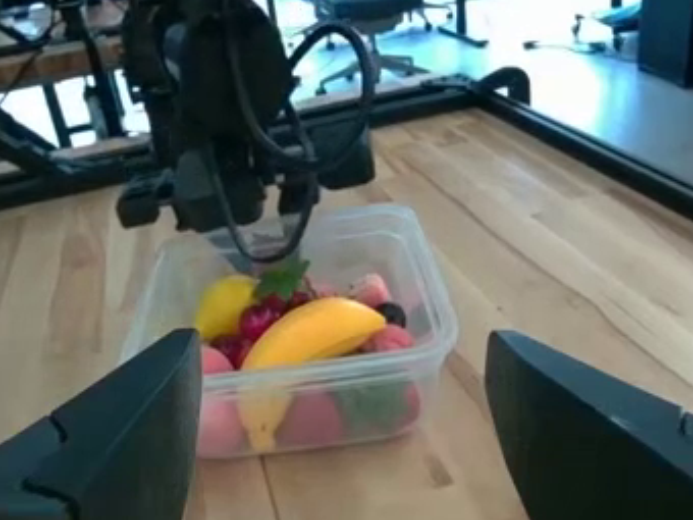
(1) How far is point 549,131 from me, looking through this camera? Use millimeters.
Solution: about 694mm
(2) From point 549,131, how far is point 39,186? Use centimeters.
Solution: about 55.6cm
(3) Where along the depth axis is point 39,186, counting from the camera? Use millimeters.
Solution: about 722mm
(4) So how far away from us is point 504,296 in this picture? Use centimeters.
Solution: about 45.8cm
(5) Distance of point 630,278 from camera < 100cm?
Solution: yes
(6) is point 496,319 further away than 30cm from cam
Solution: yes
